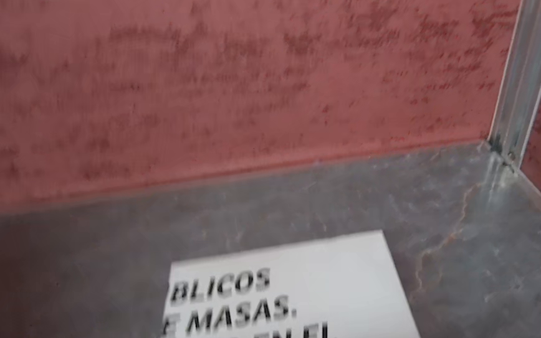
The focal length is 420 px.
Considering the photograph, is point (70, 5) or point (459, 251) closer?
point (459, 251)

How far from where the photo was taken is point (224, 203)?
0.43 m

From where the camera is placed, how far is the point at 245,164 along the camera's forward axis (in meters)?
0.50

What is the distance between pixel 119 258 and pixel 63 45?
0.18 metres

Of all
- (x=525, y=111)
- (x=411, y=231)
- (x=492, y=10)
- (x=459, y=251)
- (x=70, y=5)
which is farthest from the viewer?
(x=525, y=111)

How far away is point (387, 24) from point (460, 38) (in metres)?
0.09

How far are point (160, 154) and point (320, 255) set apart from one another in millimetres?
247

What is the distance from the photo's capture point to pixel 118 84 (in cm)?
43.6

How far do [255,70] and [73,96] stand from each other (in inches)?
6.68

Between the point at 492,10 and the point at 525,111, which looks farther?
the point at 525,111

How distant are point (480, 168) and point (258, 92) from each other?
246 mm

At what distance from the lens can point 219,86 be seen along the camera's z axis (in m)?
0.45

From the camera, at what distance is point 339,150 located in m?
0.50

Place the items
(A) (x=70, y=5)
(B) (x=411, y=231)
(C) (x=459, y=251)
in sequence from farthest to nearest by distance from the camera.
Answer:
(A) (x=70, y=5) → (B) (x=411, y=231) → (C) (x=459, y=251)

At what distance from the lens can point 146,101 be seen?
0.45 meters

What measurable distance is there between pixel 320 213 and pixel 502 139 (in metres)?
0.26

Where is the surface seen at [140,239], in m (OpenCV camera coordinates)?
(-0.113, 0.062, 0.401)

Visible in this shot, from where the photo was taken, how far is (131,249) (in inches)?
15.38

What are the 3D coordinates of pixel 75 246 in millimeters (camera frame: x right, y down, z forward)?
(-169, 67, 403)

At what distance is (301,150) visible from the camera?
0.49 metres

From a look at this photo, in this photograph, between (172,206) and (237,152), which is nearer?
(172,206)

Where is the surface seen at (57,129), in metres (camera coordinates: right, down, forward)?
(-0.200, -0.032, 0.454)

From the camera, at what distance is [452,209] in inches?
15.03
